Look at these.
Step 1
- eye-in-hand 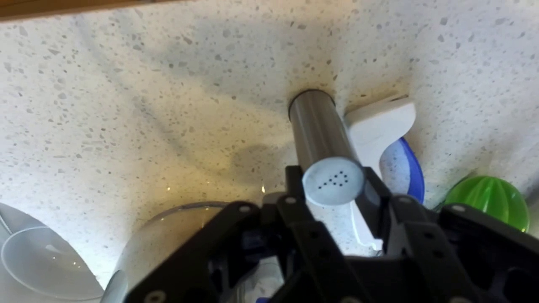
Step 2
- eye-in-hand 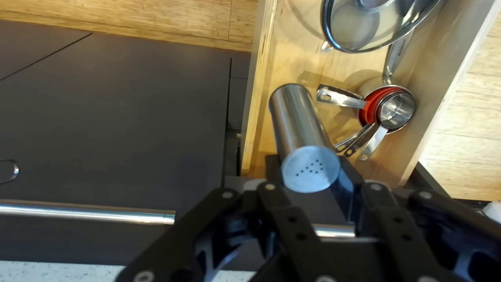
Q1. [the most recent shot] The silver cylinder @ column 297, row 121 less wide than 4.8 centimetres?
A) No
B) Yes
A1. B

